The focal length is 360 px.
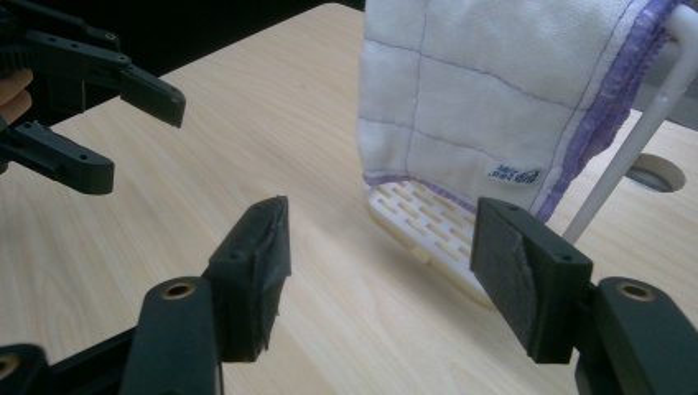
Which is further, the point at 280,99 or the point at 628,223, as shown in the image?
the point at 280,99

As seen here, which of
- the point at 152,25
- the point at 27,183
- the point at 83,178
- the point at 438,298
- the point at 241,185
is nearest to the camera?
the point at 83,178

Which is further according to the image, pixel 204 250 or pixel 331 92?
pixel 331 92

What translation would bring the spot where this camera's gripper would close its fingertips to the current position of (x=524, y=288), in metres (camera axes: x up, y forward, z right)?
(-0.014, -0.032, 0.031)

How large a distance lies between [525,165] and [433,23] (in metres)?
0.080

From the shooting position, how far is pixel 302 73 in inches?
19.09

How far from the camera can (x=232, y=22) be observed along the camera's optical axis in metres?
0.934

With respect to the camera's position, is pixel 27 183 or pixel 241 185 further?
pixel 27 183

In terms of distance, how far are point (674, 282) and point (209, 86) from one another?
52.3cm

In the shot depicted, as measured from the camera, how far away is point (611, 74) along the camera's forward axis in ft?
0.419

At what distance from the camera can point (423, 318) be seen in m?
0.254

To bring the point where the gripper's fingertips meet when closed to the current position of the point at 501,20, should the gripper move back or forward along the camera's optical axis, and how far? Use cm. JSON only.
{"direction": "forward", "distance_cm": 3.5}

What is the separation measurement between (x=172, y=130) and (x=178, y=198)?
0.118 meters

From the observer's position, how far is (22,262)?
0.321m

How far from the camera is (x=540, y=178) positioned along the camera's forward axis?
0.170 metres

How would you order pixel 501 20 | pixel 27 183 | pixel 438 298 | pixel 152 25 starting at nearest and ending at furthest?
pixel 501 20, pixel 438 298, pixel 27 183, pixel 152 25

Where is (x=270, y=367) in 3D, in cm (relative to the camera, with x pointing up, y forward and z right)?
(-11.6, 24.2, -5.3)

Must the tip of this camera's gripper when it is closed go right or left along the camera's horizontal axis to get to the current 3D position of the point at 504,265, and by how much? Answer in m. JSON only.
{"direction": "right", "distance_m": 0.030}

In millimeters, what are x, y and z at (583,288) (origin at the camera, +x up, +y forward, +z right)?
(-18, 71, 47)

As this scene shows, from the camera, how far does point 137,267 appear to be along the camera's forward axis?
30.6 cm

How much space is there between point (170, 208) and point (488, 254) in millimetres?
326

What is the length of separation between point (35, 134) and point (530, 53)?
0.226 meters

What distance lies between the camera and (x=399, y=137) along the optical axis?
8.59 inches

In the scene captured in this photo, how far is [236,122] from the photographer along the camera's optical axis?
1.397 ft

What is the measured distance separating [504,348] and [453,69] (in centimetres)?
18.1

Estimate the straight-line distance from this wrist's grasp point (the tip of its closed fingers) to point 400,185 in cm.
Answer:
21.3

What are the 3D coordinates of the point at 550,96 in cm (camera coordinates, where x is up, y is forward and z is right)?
(4.2, 14.7, 8.3)
